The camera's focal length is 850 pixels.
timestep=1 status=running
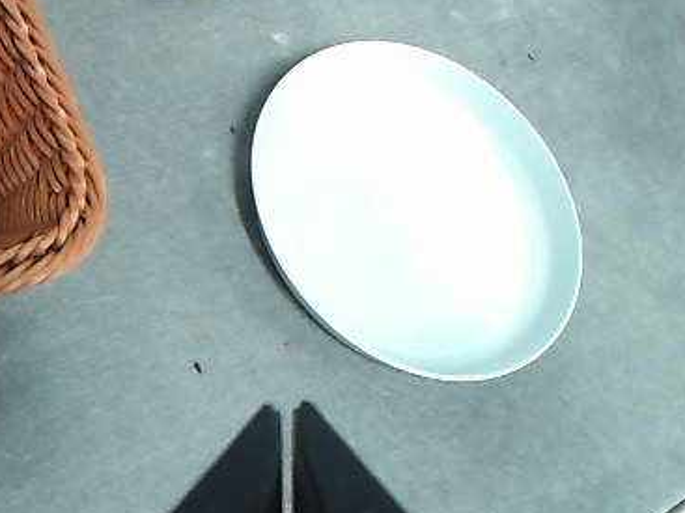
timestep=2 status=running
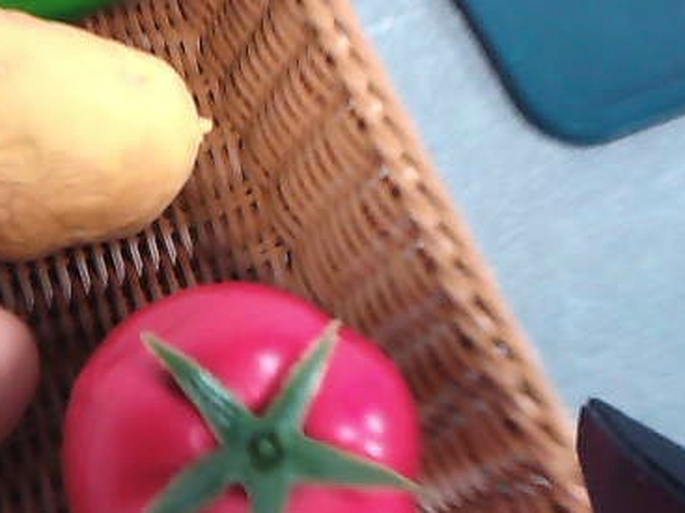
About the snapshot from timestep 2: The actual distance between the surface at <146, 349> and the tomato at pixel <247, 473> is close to 3.3 centimeters.
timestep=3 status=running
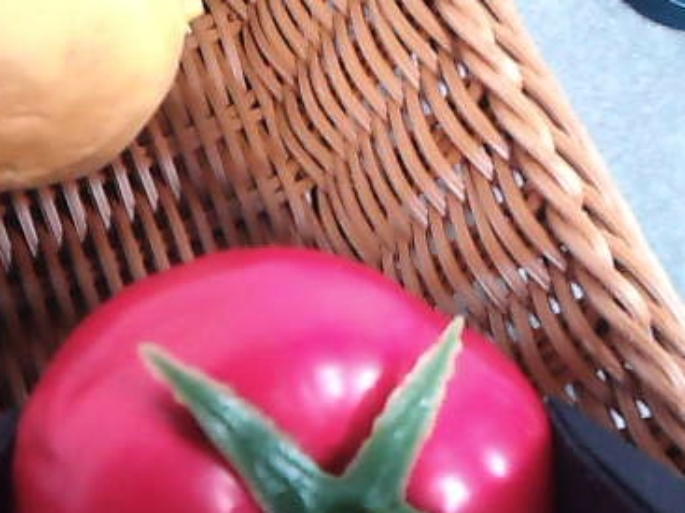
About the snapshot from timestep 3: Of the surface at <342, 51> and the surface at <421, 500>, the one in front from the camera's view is the surface at <421, 500>.
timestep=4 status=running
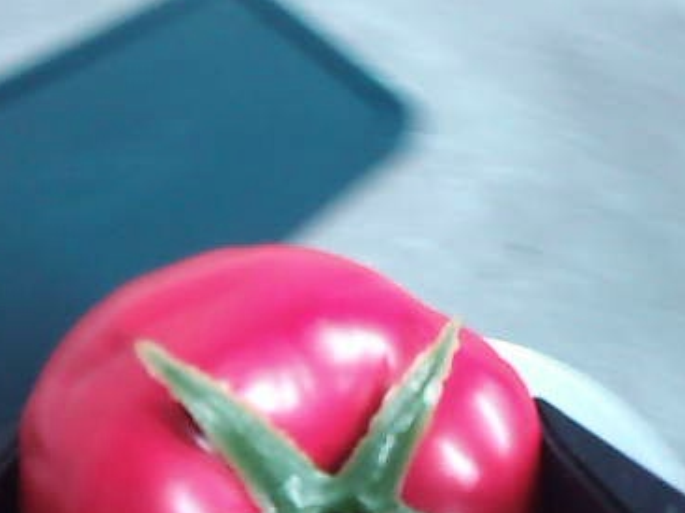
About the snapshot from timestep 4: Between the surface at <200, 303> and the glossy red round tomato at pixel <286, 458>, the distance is 2.7 centimeters.
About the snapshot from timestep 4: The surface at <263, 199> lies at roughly 40.0 centimeters from the camera.
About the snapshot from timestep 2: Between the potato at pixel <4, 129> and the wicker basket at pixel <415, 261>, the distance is 10.6 centimeters.
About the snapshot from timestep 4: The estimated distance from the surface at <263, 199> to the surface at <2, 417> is 15.2 centimeters.
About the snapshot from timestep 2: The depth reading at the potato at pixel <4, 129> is 20.0 centimeters.
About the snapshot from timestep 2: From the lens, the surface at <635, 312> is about 28.1 centimeters away.
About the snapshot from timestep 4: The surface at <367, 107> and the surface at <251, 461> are 36.7 centimeters apart.
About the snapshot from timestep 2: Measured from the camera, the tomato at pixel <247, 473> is 16.7 centimeters away.
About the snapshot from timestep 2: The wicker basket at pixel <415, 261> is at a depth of 21.6 centimeters.
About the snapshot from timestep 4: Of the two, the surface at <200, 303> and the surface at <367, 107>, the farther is the surface at <367, 107>.
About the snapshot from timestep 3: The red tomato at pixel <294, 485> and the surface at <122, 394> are 2.3 centimeters apart.
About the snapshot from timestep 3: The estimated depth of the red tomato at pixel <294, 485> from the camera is 8.6 centimeters.
